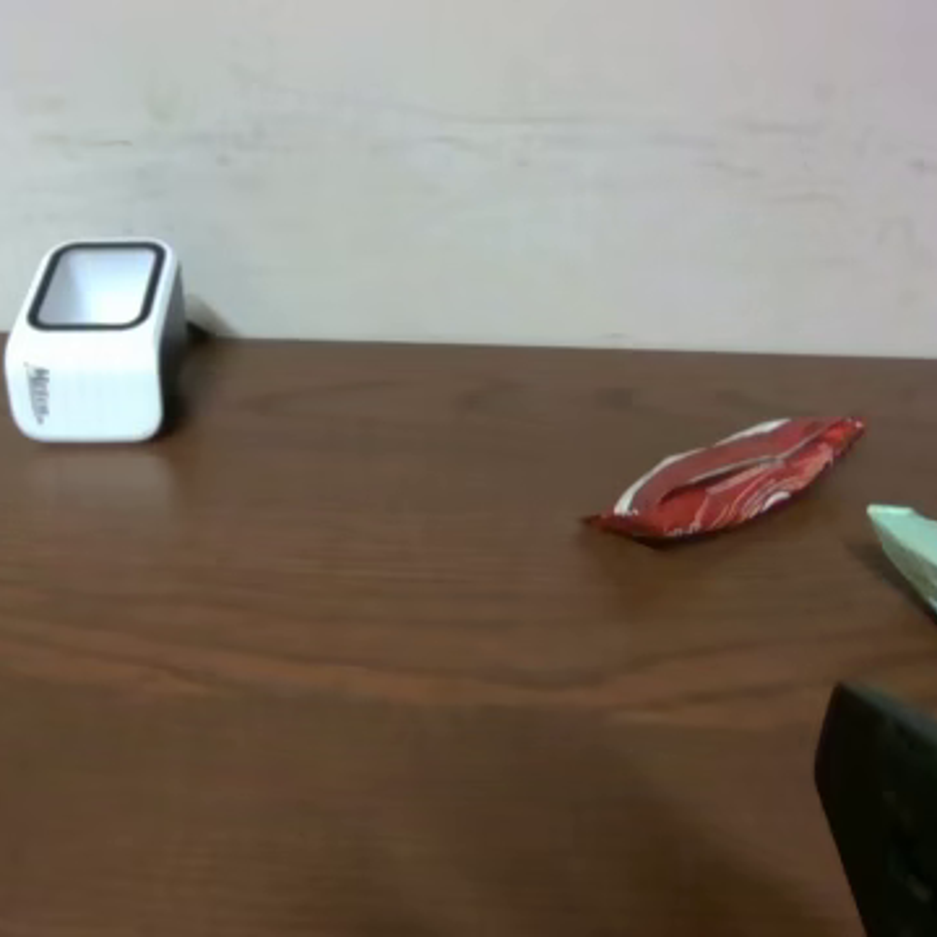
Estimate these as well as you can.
Compare the depth of the red packet located at (727, 480) and the scanner located at (95, 339). Which is farther? the scanner
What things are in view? A white scanner-like device, a red packet, part of a pale green object and a dark object at the edge are in view on a brown wooden surface.
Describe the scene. A dark brown wood-grain surface stands against a pale, faintly marked wall. A white device with a square, black-rimmed opening sits at the left, and a shiny red packet lies to the right. A pale green object and a black shape are partly cut off at the right edge.
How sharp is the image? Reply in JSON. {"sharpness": "slightly blurry"}
Does the red packet located at (727, 480) fit in 7cm of space side to side? yes
Distance of the scanner located at (95, 339) relative to the red packet located at (727, 480)? about 33.9cm
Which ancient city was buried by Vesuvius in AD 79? Pompeii was buried by the eruption of Vesuvius in AD 79.
